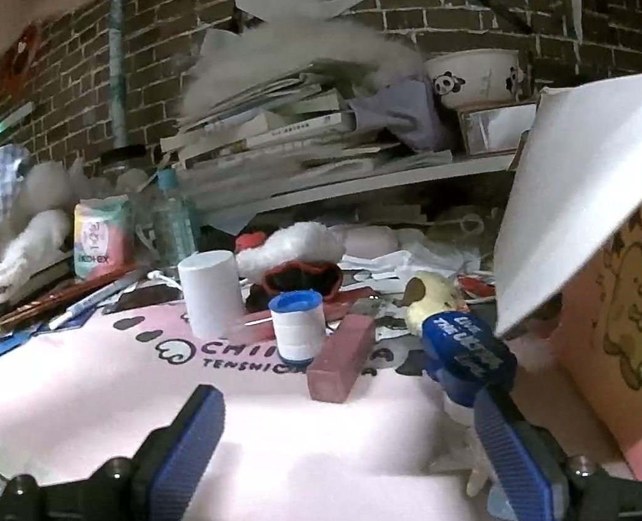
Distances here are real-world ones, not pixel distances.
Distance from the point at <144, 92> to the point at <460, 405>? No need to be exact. Around 36 inches, point to point.
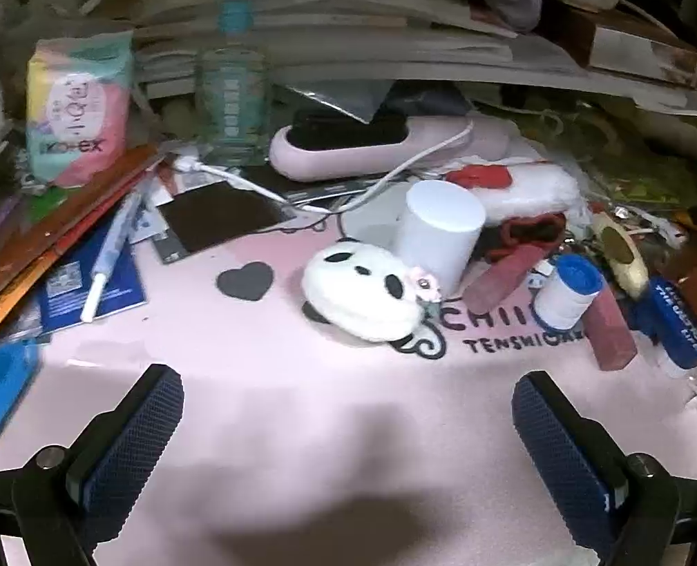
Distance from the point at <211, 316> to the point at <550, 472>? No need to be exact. Around 6 inches, point to point.
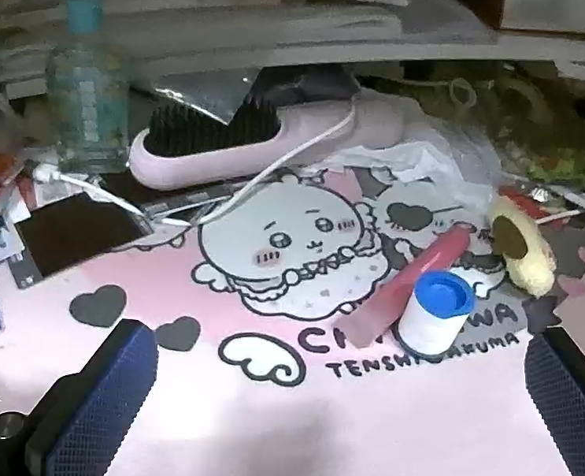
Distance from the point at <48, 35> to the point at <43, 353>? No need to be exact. Around 8 inches, point to point.
